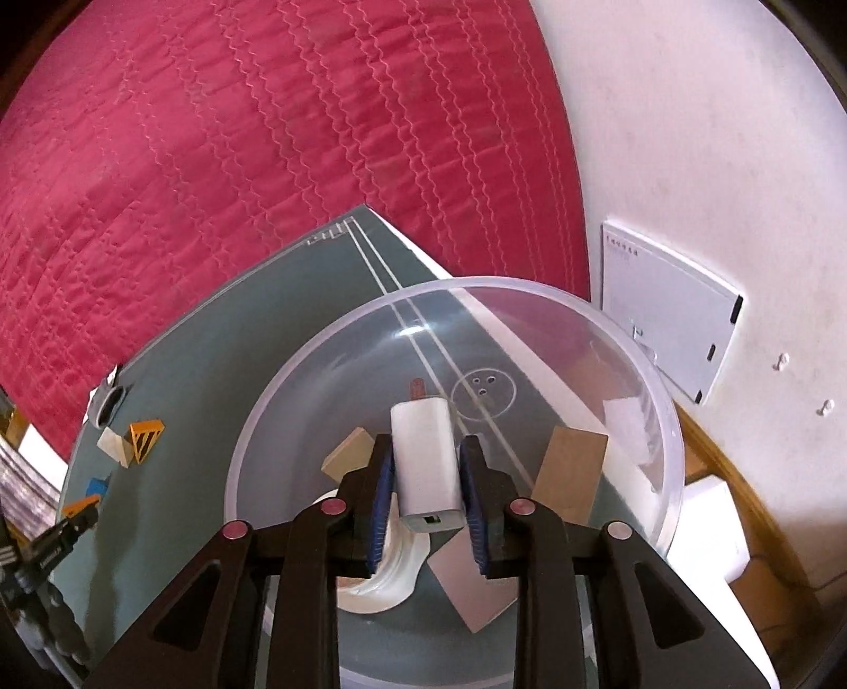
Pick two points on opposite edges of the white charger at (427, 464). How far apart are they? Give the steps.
True span ≈ 2.0 cm
Edges: (395, 469), (457, 461)
Span in the image = sqrt((457 - 395)^2 + (469 - 461)^2) = 63 px
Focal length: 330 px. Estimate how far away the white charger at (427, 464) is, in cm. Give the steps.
Depth = focal length * true span / span in the image = 330 * 2.0 / 63 = 10.5 cm
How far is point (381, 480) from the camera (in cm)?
8.9
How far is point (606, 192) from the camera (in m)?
0.607
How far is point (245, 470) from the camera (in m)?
0.158
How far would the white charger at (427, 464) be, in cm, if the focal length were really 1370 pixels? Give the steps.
Depth = focal length * true span / span in the image = 1370 * 2.0 / 63 = 43.5 cm
